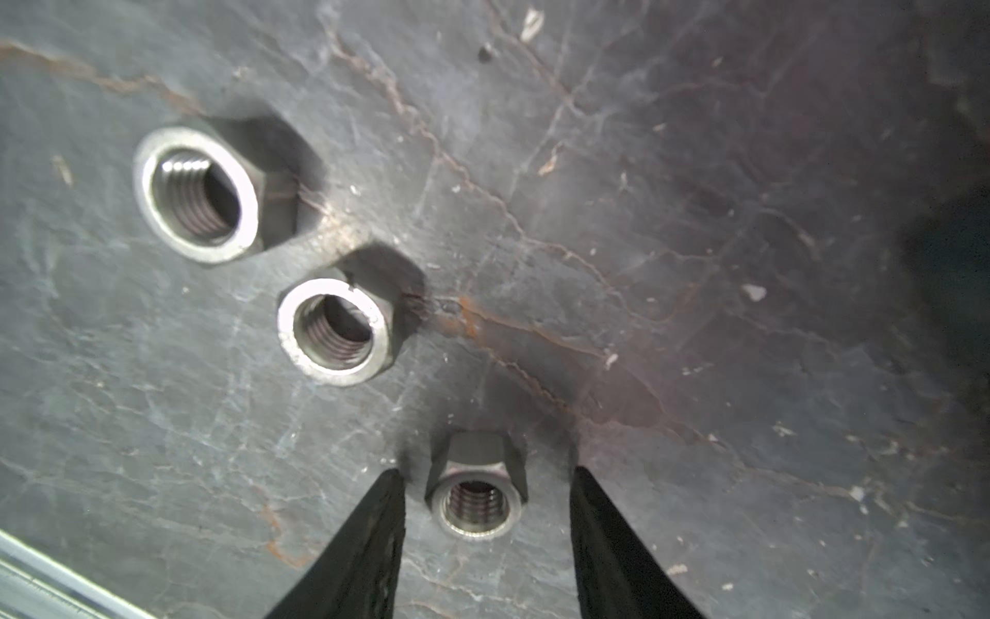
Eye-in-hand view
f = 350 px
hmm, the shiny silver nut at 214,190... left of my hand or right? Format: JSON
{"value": "left"}
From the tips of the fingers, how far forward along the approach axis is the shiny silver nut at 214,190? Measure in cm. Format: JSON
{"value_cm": 1.6}
